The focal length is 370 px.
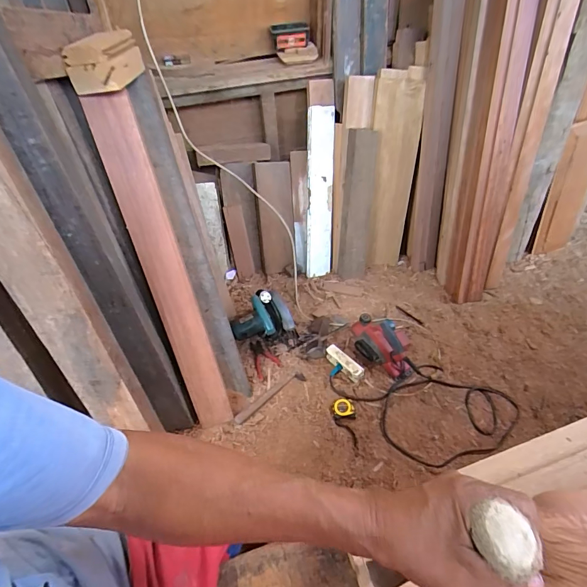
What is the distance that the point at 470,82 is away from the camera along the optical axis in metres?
1.372

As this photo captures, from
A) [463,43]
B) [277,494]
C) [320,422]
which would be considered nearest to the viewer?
[277,494]

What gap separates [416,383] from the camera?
1284 mm

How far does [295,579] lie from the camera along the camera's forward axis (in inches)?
18.41

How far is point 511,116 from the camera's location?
130.6 cm

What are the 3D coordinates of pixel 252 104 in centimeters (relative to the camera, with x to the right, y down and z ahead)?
(-15.3, -71.4, 139.8)

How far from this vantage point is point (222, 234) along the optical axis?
166.3cm

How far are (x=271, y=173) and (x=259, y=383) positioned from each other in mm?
863

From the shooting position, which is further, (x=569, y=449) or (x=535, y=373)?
(x=535, y=373)

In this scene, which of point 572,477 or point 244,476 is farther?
point 572,477

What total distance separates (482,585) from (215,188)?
1.497 meters

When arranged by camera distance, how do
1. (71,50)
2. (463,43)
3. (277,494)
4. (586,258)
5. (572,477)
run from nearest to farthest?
(277,494) < (572,477) < (71,50) < (463,43) < (586,258)

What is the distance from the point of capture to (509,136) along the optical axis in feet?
4.353

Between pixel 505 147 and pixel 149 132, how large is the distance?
3.920ft

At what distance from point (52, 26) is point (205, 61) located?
58.7 cm

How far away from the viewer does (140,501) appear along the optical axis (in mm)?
300

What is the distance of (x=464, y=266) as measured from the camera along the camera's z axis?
1.494 metres

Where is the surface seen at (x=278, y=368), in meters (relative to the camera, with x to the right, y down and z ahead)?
(-0.054, 0.264, 1.304)

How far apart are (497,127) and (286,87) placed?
30.88 inches

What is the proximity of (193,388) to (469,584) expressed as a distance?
972 millimetres

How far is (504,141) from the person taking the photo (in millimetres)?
1323

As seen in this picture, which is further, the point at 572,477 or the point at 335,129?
the point at 335,129

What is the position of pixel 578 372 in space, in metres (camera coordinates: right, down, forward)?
(1.008, 0.279, 1.310)
